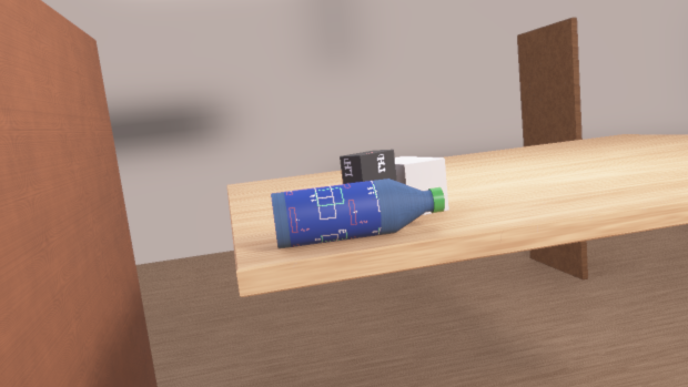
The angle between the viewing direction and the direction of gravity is 83°.
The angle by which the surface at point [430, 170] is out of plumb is 0°.
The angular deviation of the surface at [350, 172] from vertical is 0°.
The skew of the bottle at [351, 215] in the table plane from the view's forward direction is 83°.
